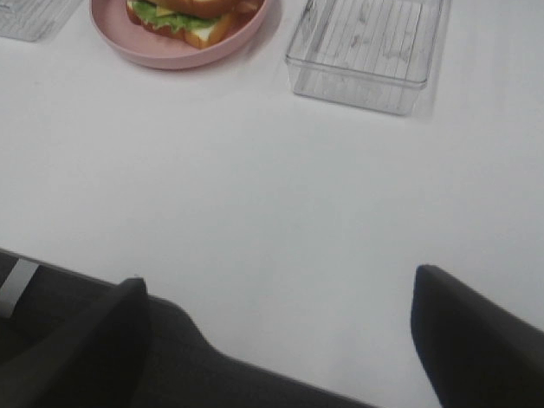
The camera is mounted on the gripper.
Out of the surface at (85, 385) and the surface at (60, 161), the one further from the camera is the surface at (60, 161).
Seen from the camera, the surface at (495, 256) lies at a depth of 35.2cm.
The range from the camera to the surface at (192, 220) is 37.9cm.
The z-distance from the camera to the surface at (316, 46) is 47.5cm.
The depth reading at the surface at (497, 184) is 38.3cm.
